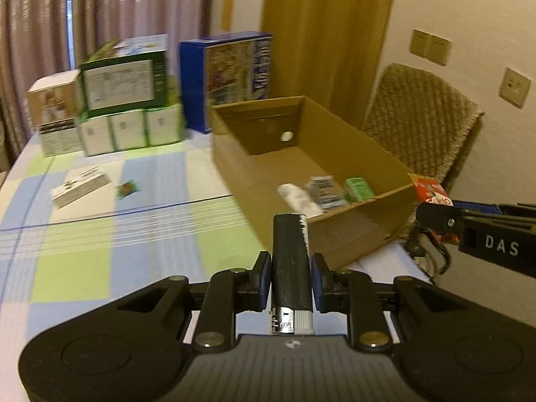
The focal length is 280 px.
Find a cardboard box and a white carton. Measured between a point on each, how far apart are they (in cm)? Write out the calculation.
Cardboard box: at (376, 224), depth ≈ 37.9 cm
White carton: at (94, 178), depth ≈ 45.0 cm
Gap across the image ≈ 50.9 cm
Depth gap = 45.0 − 37.9 = 7.1 cm
Total distance = √(gap across the image² + depth gap²) = √(50.9² + 7.1²) = 51.4 cm
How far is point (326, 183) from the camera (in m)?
0.532
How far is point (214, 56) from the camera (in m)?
0.574
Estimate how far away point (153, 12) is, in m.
1.139
